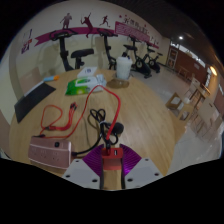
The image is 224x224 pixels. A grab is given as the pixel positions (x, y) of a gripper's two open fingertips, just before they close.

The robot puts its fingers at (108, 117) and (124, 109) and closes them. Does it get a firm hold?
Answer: Yes

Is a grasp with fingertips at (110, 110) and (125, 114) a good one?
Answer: Yes

